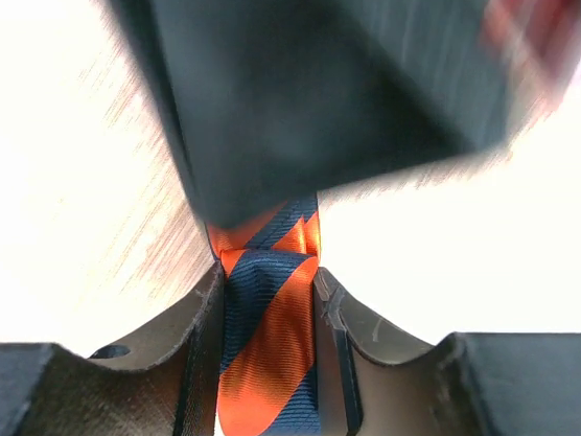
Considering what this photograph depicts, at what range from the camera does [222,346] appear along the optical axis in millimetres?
109

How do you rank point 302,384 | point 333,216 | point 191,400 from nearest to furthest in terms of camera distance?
point 191,400 → point 302,384 → point 333,216

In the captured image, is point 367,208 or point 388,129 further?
point 367,208

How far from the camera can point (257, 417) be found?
13.1 centimetres

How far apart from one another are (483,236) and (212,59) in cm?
12.5

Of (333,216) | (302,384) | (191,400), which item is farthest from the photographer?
(333,216)

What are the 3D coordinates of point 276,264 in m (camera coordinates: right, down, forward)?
(-0.005, 0.015, 0.135)

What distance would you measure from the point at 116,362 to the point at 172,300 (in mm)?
116

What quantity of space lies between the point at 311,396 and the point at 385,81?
0.100 meters

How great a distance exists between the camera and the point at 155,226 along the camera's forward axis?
147 mm

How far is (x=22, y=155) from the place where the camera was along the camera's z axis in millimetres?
141

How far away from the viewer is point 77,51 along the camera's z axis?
0.138 metres

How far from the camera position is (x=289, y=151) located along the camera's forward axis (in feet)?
0.277

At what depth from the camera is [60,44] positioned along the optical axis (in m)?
0.137

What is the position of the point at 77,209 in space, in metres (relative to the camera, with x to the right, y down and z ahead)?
(-0.076, -0.003, 0.145)

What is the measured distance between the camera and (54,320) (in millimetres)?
149

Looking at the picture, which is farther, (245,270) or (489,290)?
(489,290)

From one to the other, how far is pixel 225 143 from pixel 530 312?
13.9 cm

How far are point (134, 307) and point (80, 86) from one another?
81 millimetres

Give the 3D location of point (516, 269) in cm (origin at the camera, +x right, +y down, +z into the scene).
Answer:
(8.6, 2.0, 15.7)

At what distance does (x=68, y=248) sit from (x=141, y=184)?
0.118ft

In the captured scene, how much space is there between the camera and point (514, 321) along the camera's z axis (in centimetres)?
16.0

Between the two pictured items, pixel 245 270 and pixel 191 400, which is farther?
pixel 245 270
